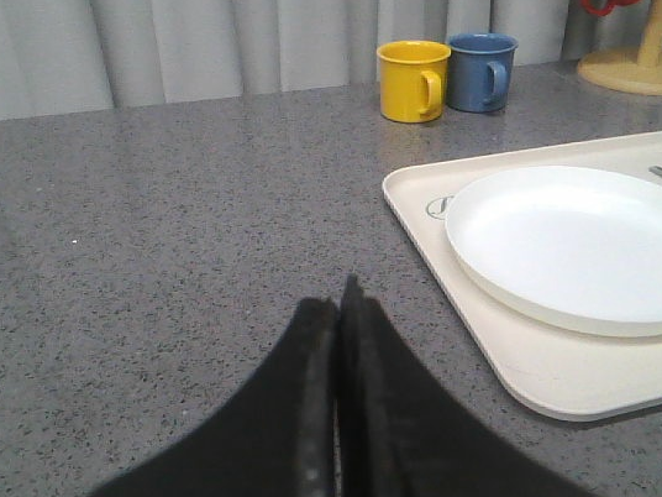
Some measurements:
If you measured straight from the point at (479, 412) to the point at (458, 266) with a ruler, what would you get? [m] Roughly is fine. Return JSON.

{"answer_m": 0.12}

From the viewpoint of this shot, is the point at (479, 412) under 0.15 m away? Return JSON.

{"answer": false}

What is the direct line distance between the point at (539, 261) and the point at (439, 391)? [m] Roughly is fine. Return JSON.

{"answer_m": 0.35}

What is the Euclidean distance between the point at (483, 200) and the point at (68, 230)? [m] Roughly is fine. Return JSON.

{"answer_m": 0.32}

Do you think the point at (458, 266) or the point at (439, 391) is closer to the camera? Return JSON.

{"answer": "point at (439, 391)"}

